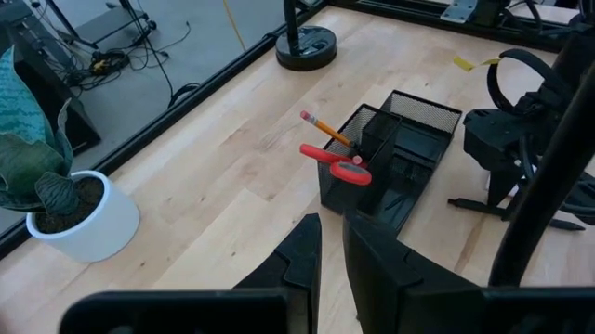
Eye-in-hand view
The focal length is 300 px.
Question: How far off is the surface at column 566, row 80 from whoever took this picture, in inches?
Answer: 10.3 inches

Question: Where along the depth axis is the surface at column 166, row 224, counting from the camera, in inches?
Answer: 16.3 inches

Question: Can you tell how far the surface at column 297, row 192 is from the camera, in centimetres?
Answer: 42.3 centimetres

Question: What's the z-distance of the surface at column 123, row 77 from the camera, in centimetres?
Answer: 224.8 centimetres

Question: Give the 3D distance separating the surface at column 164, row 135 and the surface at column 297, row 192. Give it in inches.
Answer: 10.7 inches

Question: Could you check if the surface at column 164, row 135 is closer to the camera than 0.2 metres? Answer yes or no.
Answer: No

